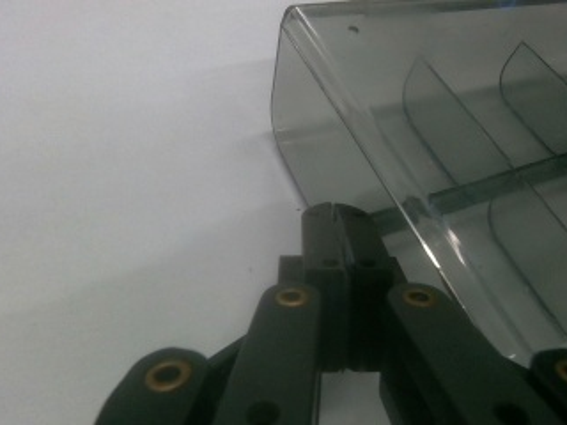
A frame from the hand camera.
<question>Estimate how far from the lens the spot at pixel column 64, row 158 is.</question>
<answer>approximately 12.6 cm</answer>
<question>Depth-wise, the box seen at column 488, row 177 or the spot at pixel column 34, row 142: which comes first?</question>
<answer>the spot at pixel column 34, row 142</answer>
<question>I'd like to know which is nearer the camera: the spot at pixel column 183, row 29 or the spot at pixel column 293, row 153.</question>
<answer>the spot at pixel column 293, row 153</answer>
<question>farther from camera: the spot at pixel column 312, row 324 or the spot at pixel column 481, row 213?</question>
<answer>the spot at pixel column 481, row 213</answer>
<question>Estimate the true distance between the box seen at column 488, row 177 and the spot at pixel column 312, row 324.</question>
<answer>approximately 12.5 cm</answer>
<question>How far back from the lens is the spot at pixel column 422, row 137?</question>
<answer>approximately 16.1 cm</answer>
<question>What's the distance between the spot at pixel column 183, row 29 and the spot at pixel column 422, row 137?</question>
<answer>approximately 11.5 cm</answer>
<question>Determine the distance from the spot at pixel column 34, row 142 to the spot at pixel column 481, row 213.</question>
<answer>approximately 15.6 cm</answer>
